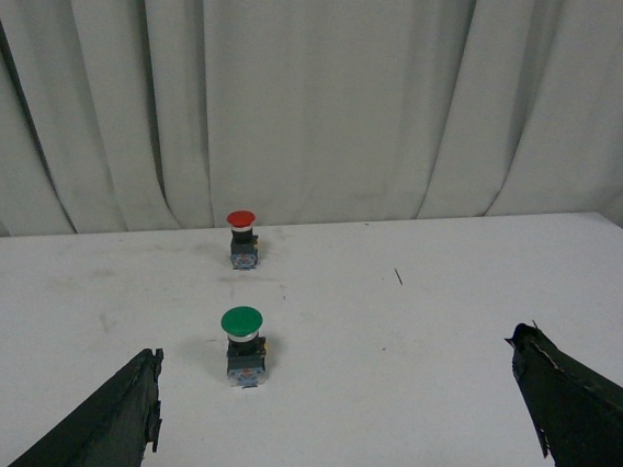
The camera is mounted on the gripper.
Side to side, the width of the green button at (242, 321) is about 3.6 centimeters.
